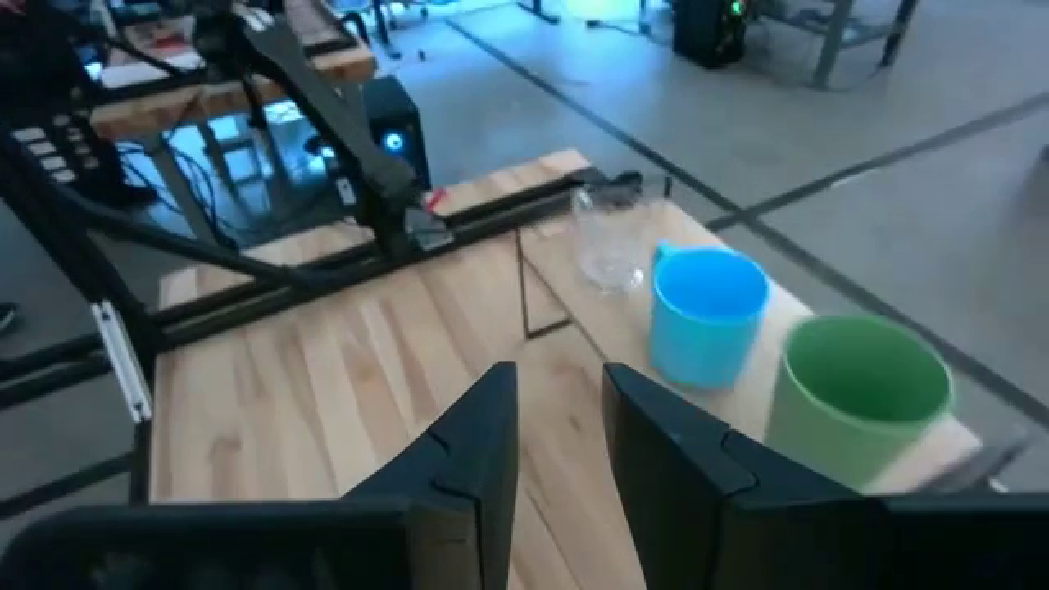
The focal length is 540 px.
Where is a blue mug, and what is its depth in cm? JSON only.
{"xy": [708, 281], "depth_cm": 43.8}
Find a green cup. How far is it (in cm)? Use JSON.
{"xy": [864, 392], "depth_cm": 33.9}
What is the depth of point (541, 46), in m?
4.017
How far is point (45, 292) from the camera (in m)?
2.395
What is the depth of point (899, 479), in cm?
37.3
